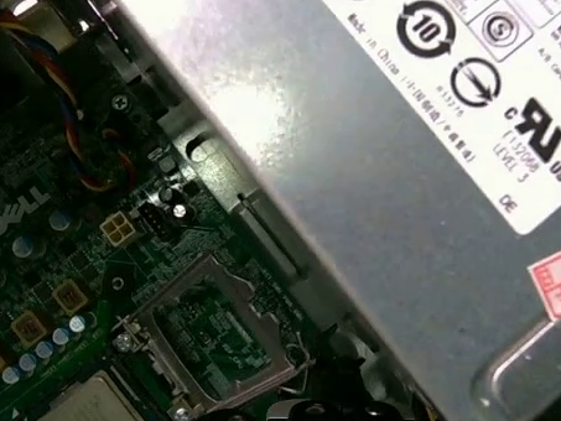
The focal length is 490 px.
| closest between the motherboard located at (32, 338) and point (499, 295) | Point (499, 295). |
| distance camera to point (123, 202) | 20 cm. |
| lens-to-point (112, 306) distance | 19 cm. |
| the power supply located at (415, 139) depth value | 5 cm. |
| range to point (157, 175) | 20 cm. |
